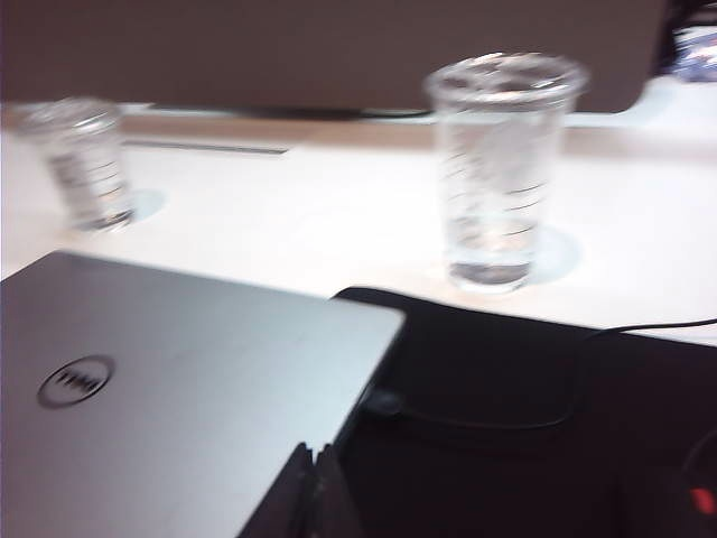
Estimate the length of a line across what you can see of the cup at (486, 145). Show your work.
Physical size ≈ 15.9 cm
Edge pixels: (448, 272), (514, 54)
Apparent size = √((514 − 448)² + (272 − 54)²) = 228 px
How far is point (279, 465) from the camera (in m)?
0.237
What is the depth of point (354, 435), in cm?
26.8
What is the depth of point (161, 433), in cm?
25.8
